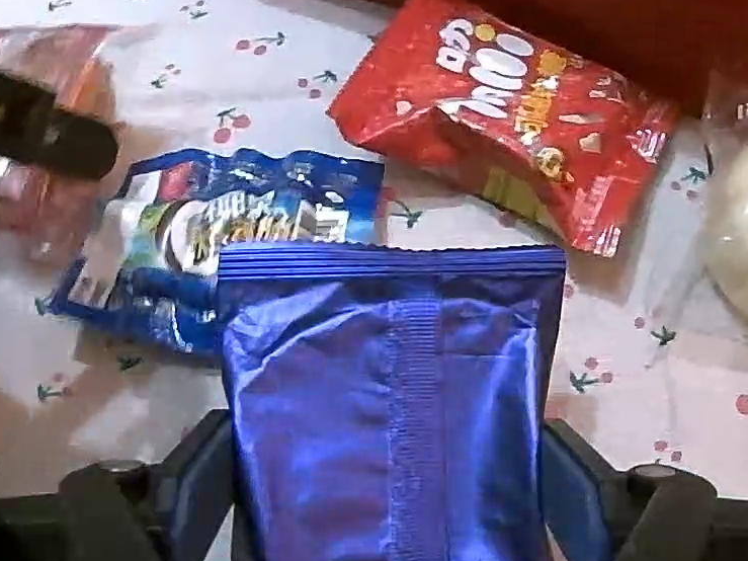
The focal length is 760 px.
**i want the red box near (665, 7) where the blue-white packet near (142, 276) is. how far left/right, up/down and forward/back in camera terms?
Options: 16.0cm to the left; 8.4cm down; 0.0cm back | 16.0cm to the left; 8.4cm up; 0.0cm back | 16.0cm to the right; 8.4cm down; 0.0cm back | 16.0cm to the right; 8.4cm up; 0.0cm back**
16.0cm to the left; 8.4cm down; 0.0cm back

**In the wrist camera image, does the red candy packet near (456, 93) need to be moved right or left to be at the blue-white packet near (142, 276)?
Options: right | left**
left

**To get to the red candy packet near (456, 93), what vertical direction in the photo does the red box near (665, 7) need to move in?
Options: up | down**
down

